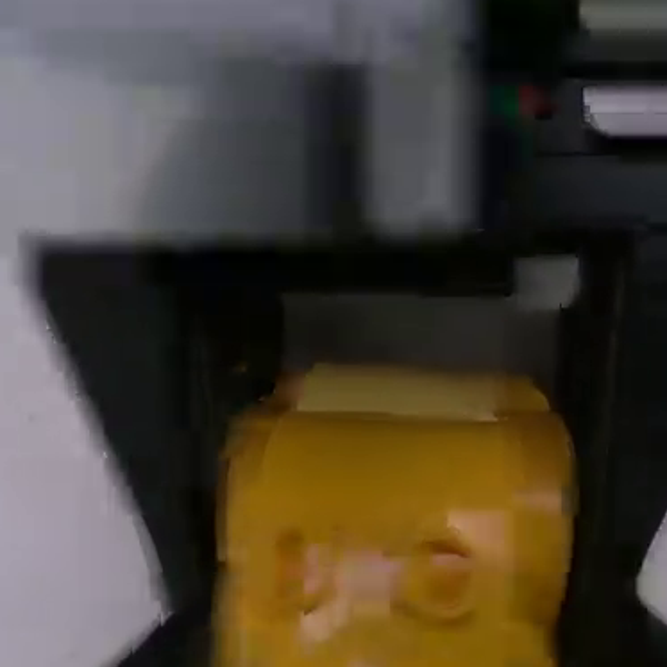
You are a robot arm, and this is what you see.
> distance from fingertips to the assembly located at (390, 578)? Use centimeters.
Around 1.6 cm
